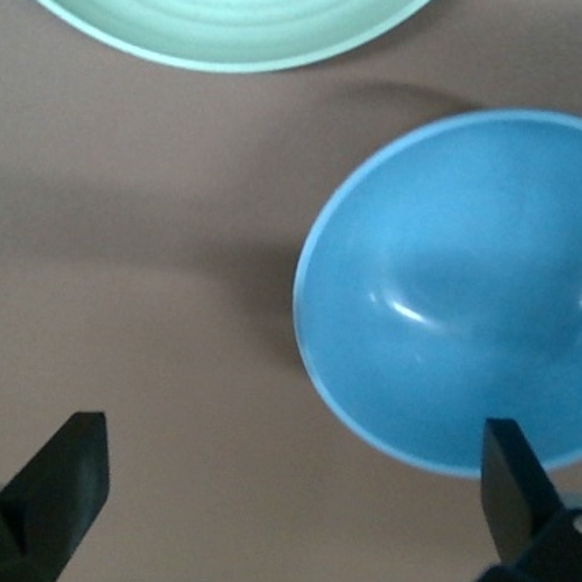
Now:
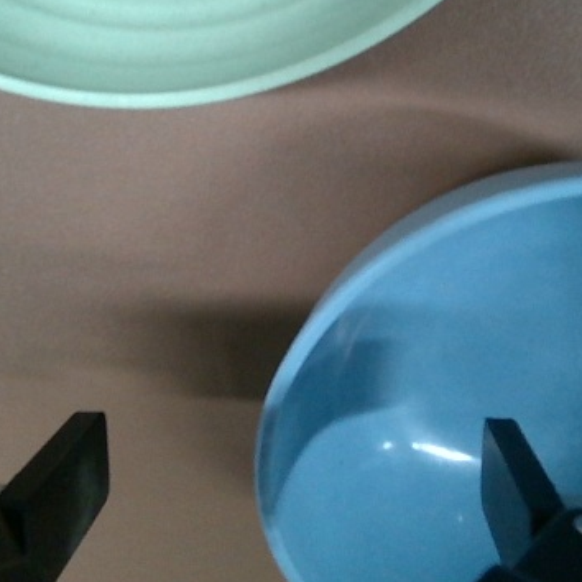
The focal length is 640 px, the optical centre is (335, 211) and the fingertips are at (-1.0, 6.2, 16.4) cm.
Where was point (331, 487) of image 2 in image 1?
[340, 336]
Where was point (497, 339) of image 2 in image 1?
[442, 227]
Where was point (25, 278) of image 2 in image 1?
[127, 199]
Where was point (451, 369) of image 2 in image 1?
[409, 246]
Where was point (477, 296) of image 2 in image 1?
[423, 194]
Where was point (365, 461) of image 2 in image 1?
[358, 315]
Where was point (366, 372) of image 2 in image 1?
[357, 254]
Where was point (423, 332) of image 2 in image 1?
[391, 220]
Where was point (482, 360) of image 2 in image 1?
[433, 243]
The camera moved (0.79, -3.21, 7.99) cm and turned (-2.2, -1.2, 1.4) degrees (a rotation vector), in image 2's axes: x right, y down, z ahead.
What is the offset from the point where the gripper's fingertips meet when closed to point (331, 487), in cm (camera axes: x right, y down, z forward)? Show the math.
Match in image 1: (340, 336)
Lens distortion: small
Corrected for the turn = (340, 336) rotated by (2.2, 1.2, -1.4) degrees = (356, 310)
Shift in y = 310 - 487 = -177 px
Pixels from centre = 310 - 211 = 99 px
Depth = (focal length * move down - pixels from centre * move ahead) / shift = (640 * (-3.21) - 99 * 7.99) / (-177) = (-2054.4 - 791.01) / (-177) = -2845.41 / (-177) = 16.1 cm
Right of the camera = (x - centre x) * depth / focal length = (331 - 335) * 16.1 / 640 = -0.1 cm
Down from the camera = (y - centre y) * depth / focal length = (487 - 211) * 16.1 / 640 = 6.9 cm
From the fingertips = (right, down, depth) - fingertips = (-0.1, 6.9, 16.1) - (-1.0, 6.2, 16.4) = (0.9, 0.7, -0.3) cm
If I closed now, would that point be between the fingertips? yes
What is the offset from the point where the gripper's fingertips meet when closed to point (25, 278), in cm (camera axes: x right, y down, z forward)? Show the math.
Match in image 1: (127, 199)
Lens distortion: small
Corrected for the turn = (127, 199) rotated by (2.2, 1.2, -1.4) degrees = (141, 179)
Shift in x = 141 - 25 = 116 px
Pixels from centre = 141 - 335 = -194 px
Depth = (focal length * move right - pixels from centre * move ahead) / shift = (640 * 0.79 - (-194) * 7.99) / 116 = (505.6 - (-1550.06)) / 116 = 2055.66 / 116 = 17.7 cm
Right of the camera = (x - centre x) * depth / focal length = (25 - 335) * 17.7 / 640 = -8.6 cm
Down from the camera = (y - centre y) * depth / focal length = (278 - 211) * 17.7 / 640 = 1.9 cm
From the fingertips = (right, down, depth) - fingertips = (-8.6, 1.9, 17.7) - (-1.0, 6.2, 16.4) = (-7.6, -4.3, 1.3) cm
If I closed now, would that point be between the fingertips? no
